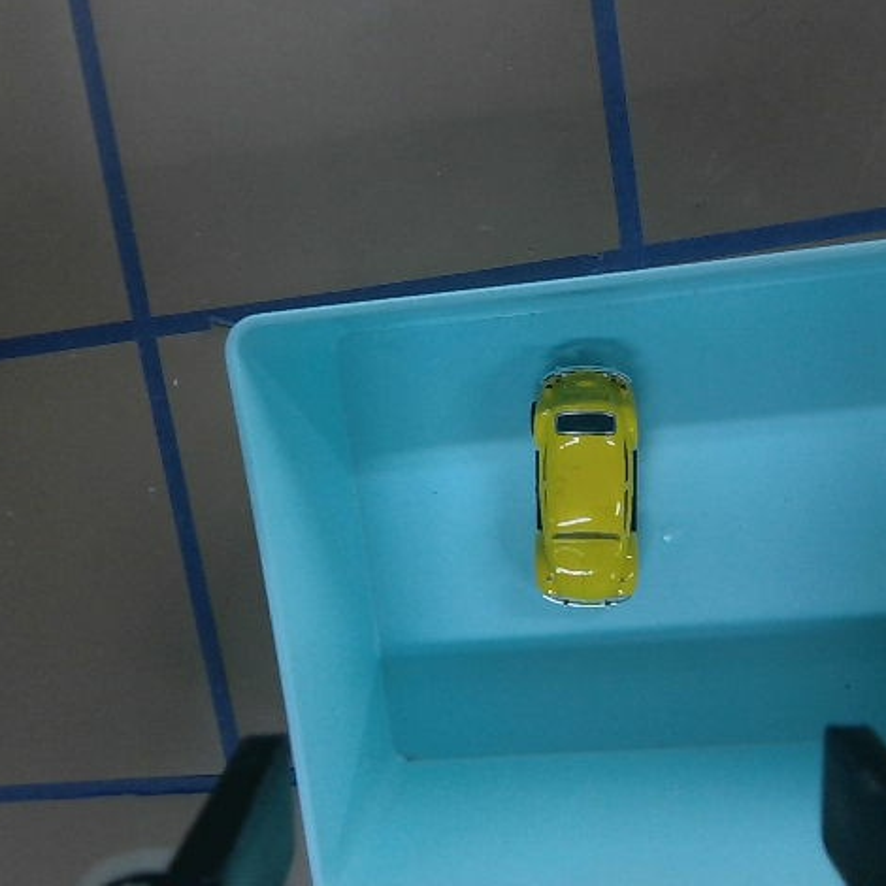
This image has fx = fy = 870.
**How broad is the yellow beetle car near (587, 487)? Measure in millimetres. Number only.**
44

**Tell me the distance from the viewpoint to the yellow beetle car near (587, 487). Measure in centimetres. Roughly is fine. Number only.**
38

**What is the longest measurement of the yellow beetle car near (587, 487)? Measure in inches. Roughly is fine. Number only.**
4

